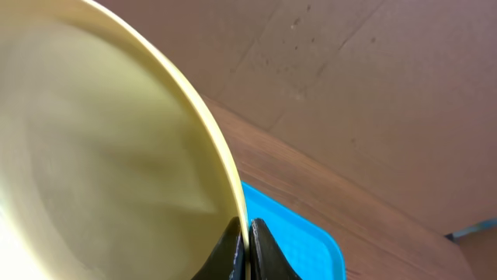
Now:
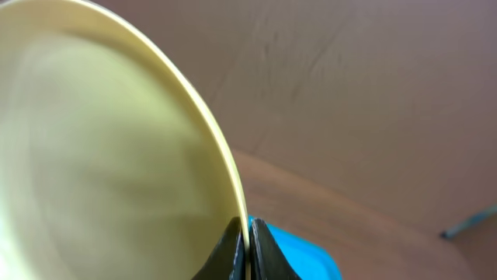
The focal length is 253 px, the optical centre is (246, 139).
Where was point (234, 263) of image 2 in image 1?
on the gripper
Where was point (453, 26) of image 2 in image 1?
out of view
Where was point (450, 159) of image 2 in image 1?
[473, 159]
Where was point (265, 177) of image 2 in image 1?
[278, 156]
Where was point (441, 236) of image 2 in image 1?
[447, 236]
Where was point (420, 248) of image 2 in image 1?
[425, 246]
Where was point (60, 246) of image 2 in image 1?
[78, 185]
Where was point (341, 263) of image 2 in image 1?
[345, 249]
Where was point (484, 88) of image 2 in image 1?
out of view
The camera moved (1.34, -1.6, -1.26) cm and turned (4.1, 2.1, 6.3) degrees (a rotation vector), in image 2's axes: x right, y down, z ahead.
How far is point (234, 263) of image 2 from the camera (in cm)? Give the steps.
Same point in image 1: it moves with the camera, so can't triangulate
Depth by eye ≈ 6.1 cm
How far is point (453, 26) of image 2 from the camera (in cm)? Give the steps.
Same point in image 1: out of view, so can't triangulate
Depth by eye ≈ 45.2 cm
